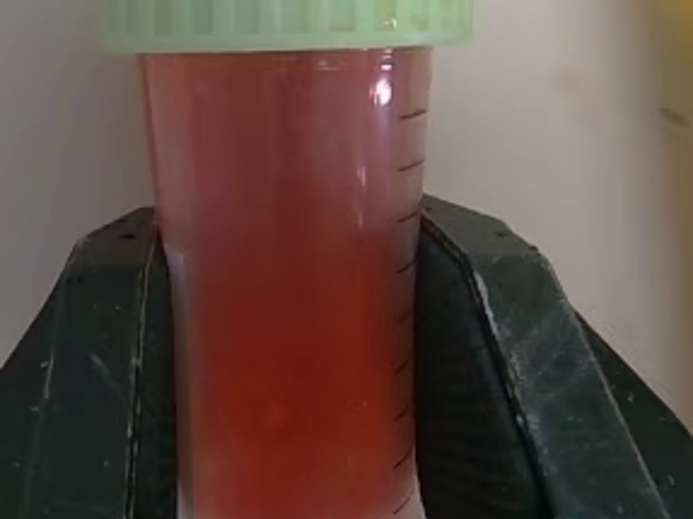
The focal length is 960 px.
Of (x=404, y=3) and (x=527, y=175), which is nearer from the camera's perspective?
(x=404, y=3)

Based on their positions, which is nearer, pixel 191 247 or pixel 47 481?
pixel 47 481

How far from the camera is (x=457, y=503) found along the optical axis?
3.18 inches

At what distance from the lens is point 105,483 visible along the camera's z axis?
6.2cm

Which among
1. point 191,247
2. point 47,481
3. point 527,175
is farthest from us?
point 527,175

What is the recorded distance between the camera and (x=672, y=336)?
0.398ft

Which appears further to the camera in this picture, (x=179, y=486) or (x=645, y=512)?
(x=179, y=486)

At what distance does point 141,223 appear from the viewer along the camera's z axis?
8.8 cm

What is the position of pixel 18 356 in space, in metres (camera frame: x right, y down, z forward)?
(-0.024, 0.007, 0.070)

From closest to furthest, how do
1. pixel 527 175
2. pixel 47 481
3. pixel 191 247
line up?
pixel 47 481 < pixel 191 247 < pixel 527 175

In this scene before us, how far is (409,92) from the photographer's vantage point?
83mm

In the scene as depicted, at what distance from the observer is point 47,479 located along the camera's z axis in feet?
0.20

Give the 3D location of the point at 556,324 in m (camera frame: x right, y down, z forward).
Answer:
(0.015, 0.005, 0.076)

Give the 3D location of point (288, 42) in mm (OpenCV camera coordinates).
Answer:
(-4, -17, 73)

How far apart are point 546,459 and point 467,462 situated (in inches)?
0.45

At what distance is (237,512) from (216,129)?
0.114 feet

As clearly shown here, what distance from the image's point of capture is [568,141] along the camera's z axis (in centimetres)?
11.3

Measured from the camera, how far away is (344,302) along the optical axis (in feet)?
0.27

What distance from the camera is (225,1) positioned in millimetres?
73

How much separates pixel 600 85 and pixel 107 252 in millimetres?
60

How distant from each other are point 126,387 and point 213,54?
0.03 meters
